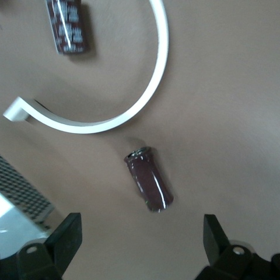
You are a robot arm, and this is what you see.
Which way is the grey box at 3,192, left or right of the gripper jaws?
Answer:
left
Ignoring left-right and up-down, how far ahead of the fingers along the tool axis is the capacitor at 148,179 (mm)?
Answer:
67mm
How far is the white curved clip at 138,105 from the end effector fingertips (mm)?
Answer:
108mm
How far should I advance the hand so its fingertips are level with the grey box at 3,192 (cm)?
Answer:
5.9cm
